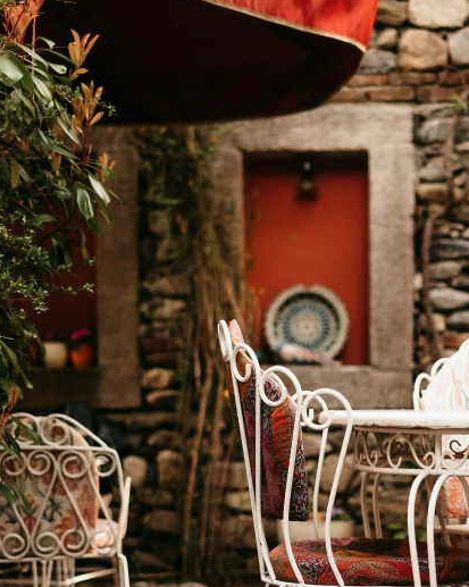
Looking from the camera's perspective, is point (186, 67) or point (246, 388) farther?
point (186, 67)

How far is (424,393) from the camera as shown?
347 cm

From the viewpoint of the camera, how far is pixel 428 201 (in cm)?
536

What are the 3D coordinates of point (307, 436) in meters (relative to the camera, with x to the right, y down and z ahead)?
(0.37, 0.73, 5.32)

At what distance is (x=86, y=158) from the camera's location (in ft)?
9.29

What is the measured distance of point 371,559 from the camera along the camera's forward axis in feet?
7.88

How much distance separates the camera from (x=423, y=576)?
7.79ft

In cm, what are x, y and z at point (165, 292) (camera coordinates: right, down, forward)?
(-35, -1, 535)

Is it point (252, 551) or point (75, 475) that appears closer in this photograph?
point (75, 475)

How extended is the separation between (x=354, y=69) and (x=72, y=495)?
1849mm

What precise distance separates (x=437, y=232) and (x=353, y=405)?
38.8 inches

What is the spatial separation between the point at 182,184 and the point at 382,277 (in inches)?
44.2

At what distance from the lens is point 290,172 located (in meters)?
5.56

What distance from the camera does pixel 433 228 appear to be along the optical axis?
5336 mm

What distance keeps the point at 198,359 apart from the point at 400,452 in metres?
2.56

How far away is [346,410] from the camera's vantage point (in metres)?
2.43

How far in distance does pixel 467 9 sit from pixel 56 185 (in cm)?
326

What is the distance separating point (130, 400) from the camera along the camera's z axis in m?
5.30

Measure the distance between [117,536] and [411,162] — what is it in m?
2.63

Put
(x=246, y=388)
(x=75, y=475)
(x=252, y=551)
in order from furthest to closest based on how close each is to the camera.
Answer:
(x=252, y=551)
(x=75, y=475)
(x=246, y=388)

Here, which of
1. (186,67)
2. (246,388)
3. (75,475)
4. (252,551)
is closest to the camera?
(246,388)

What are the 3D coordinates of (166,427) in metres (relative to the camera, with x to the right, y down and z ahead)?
(-0.35, 0.68, 5.31)
